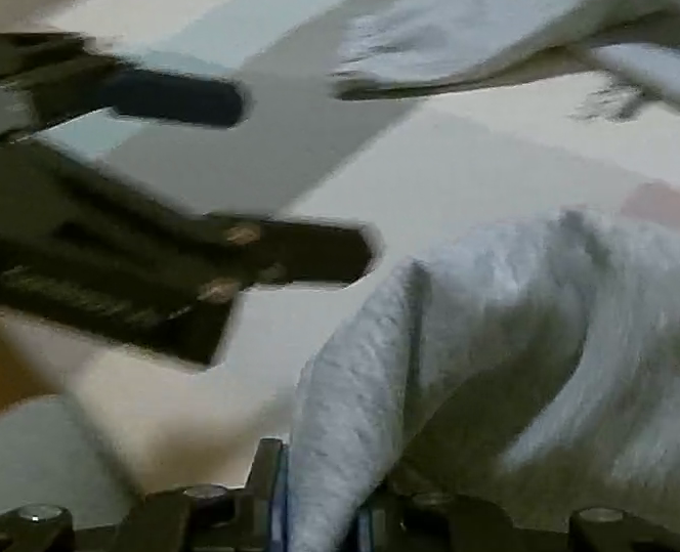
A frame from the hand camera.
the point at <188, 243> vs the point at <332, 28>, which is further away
point at <332, 28>
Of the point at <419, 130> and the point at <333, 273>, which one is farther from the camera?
point at <419, 130>
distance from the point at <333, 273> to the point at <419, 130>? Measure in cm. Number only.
29.9
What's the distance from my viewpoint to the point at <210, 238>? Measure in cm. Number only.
18.1
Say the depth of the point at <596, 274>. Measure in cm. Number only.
12.1
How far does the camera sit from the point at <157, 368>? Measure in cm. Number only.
39.4
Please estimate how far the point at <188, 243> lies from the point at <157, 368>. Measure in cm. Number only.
23.0
